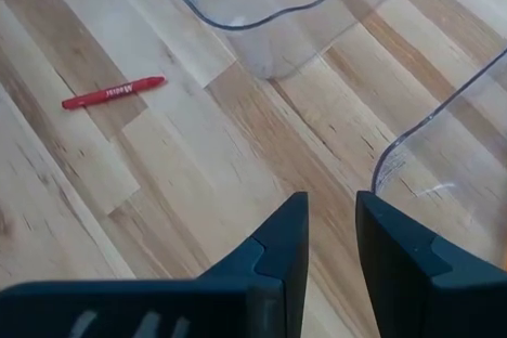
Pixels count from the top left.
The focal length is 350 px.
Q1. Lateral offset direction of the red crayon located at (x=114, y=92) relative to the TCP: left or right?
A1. left

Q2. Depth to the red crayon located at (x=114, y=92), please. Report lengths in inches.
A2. about 11.7 in

